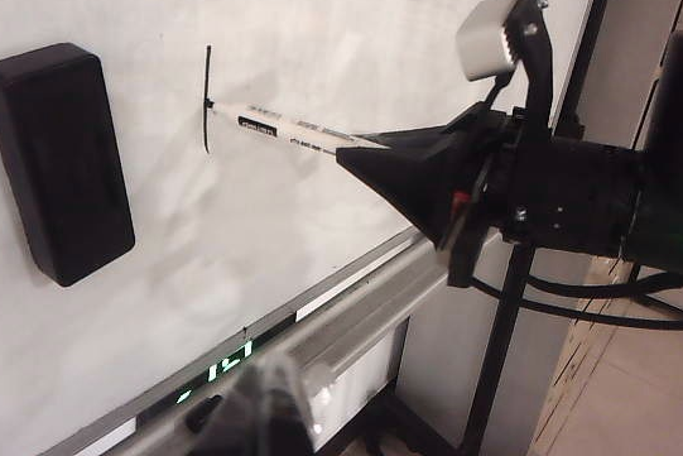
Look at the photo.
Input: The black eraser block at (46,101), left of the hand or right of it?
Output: left
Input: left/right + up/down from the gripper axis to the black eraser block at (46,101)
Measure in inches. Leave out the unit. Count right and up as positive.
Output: (-4.7, -1.2)
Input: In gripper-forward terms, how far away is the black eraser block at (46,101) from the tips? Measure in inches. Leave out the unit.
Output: 7.1
